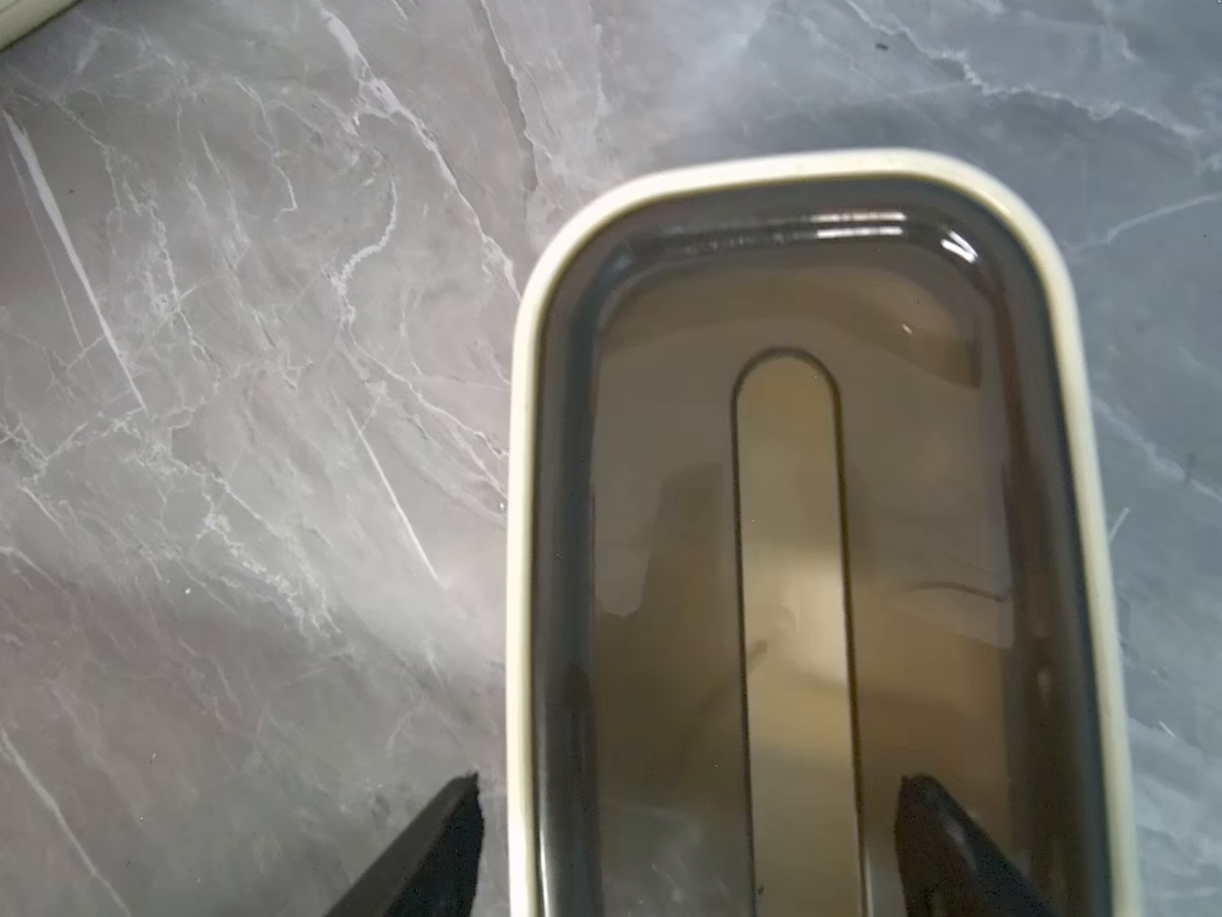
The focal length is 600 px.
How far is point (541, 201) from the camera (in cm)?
21.1
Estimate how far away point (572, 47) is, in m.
0.216
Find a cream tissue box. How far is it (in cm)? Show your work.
Location: (809, 502)
Edges: (508, 600), (1110, 570)
Apparent size = √((1110 − 508)² + (600 − 570)²) = 603 px
True size ≈ 12.1 cm
Depth = focal length × true size ÷ apparent size = 600 × 12.1 ÷ 603 = 12.0 cm
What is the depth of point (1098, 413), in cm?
18.5
